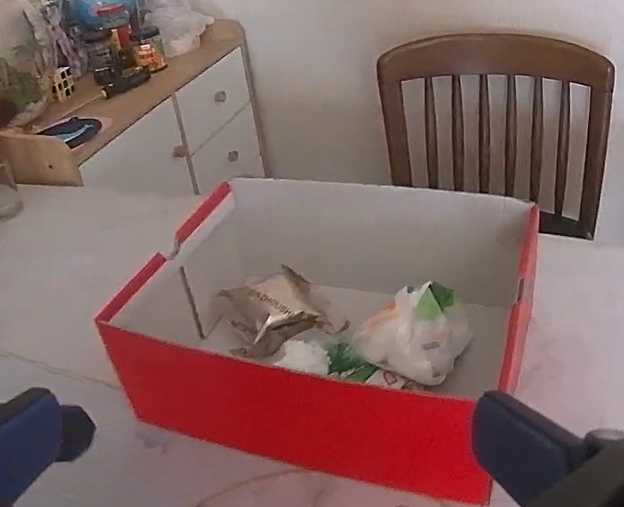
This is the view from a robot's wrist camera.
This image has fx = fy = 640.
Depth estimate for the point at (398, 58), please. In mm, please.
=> 1162 mm.
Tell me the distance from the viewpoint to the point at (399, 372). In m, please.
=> 0.444 m.
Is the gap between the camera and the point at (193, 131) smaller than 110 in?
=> Yes.
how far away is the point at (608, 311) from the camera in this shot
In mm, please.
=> 528 mm.
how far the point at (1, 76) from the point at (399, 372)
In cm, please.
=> 95.1 cm.
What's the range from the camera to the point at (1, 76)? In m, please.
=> 1.034 m.
